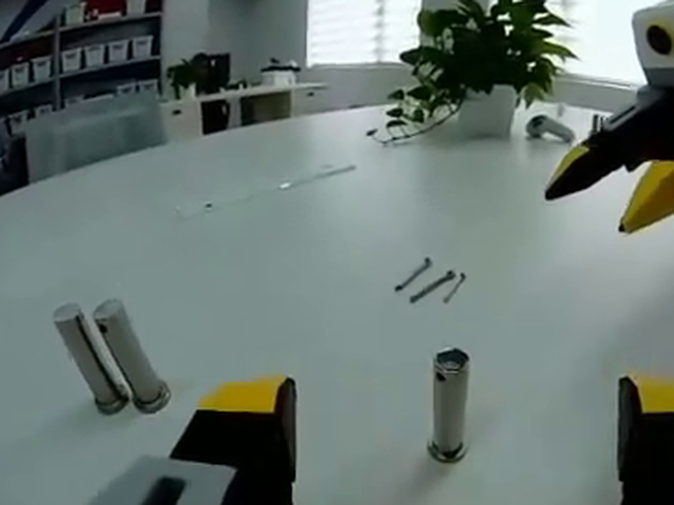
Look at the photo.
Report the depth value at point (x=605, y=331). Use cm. 21.8
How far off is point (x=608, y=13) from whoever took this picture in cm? 157.7
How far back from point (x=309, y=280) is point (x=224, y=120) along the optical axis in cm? 345.1
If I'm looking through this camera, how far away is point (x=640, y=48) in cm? 18.2
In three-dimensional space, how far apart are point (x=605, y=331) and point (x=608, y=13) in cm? 244.6
